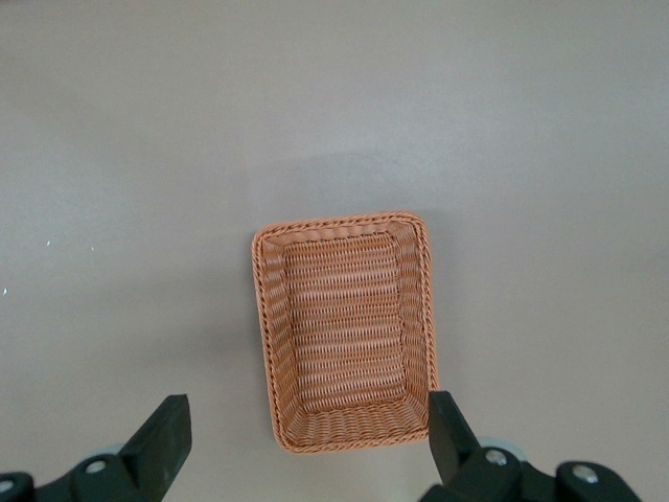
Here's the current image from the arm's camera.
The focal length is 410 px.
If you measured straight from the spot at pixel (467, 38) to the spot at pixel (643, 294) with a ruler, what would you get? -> 48.3 cm.
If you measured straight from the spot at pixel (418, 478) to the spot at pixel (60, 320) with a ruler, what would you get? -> 62.8 cm.
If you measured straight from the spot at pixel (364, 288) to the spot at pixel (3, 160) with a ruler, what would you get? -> 57.0 cm.
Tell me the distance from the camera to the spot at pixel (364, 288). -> 62.5 cm.
